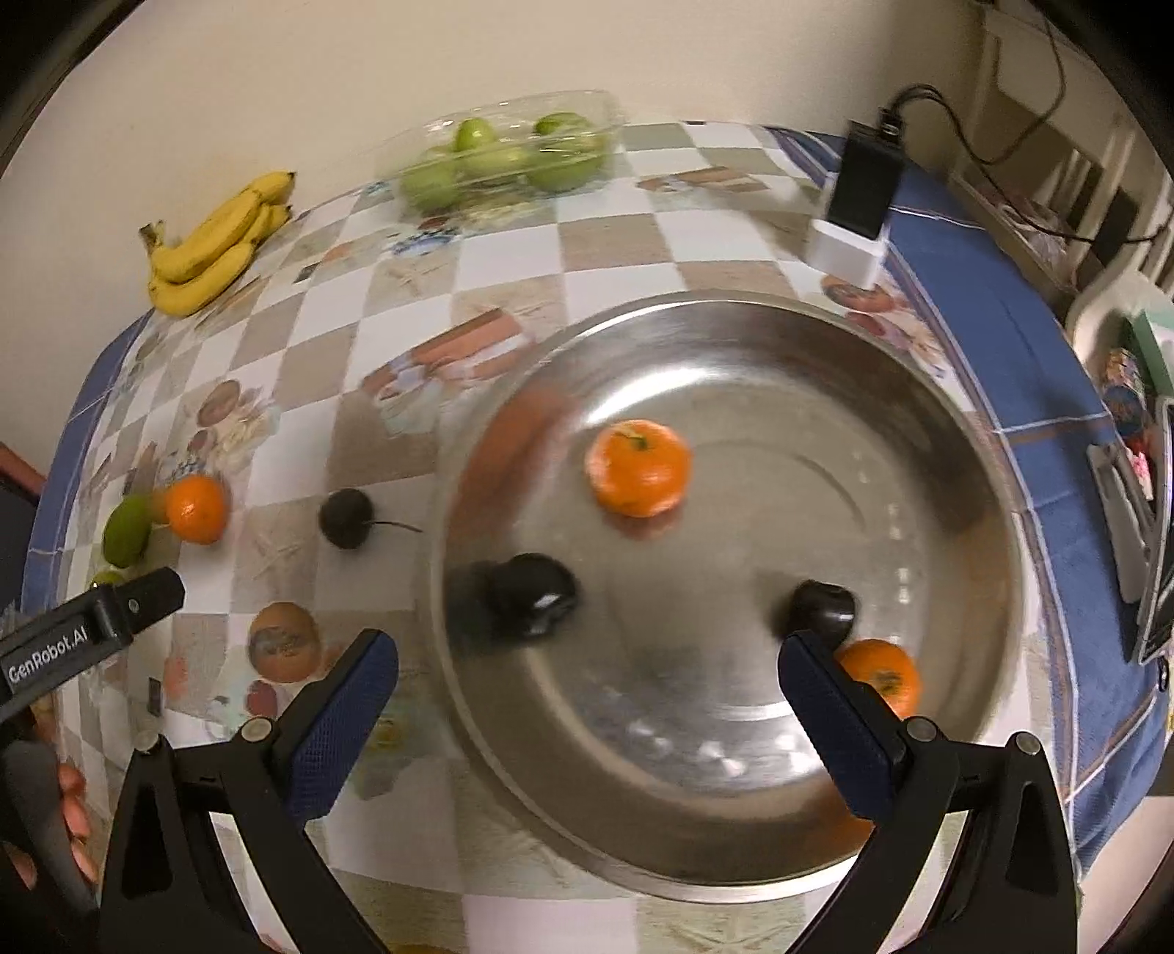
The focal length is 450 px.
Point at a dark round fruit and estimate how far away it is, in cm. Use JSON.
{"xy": [532, 591], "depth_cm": 14.9}
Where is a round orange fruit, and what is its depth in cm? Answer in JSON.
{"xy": [878, 664], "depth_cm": 11.7}
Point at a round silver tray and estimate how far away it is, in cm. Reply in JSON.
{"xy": [642, 737], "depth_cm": 14.5}
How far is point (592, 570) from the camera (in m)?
0.17
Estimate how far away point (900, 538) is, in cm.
15.8
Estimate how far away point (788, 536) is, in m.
0.17
